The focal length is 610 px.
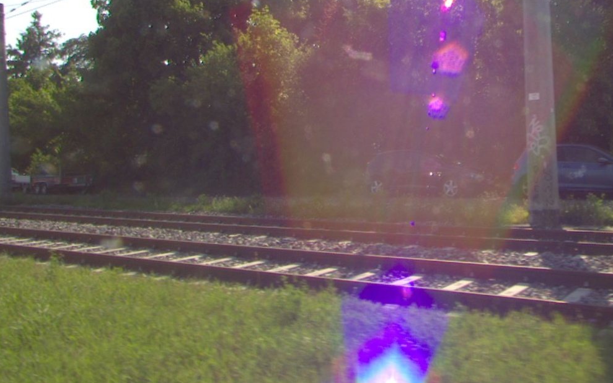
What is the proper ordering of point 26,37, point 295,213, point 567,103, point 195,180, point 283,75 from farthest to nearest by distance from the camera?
1. point 26,37
2. point 195,180
3. point 283,75
4. point 567,103
5. point 295,213

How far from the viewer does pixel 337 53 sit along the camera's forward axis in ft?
80.5

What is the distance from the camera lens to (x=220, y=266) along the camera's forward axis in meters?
8.57

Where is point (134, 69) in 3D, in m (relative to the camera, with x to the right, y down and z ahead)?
(-7.87, -5.53, 30.06)

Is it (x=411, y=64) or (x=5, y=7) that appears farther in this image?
(x=5, y=7)

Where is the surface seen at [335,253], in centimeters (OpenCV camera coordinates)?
(43, 86, 895)

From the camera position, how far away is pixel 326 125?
75.9 feet

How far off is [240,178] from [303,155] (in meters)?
3.55

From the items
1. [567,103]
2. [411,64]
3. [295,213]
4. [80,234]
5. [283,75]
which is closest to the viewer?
[80,234]

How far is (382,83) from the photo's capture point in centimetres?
2425

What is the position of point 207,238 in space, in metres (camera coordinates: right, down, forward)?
(-1.66, 0.78, 11.17)

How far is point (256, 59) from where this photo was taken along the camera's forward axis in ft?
80.8

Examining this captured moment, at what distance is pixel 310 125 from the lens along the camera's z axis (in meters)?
23.6

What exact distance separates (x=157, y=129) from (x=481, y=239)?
77.7 ft

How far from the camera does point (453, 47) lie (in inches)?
805

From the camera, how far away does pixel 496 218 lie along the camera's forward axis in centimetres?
1083

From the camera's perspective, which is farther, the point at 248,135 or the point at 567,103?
the point at 248,135

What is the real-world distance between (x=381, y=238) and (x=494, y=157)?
461 inches

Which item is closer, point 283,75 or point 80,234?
point 80,234

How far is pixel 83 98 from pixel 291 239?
23621 millimetres

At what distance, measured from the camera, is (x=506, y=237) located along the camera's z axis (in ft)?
32.3

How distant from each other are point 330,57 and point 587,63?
1076 cm

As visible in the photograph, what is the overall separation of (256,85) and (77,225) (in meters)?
11.9
